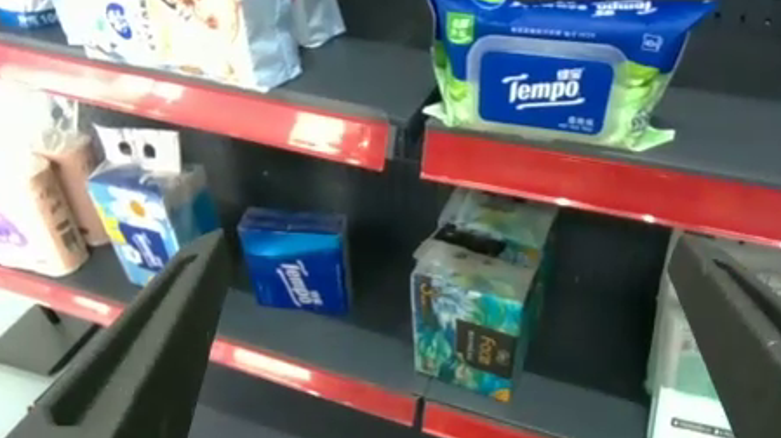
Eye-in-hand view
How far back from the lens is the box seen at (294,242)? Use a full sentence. The camera is separated from the box seen at (294,242) by 81.9 cm.
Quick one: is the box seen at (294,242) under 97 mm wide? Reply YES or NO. NO
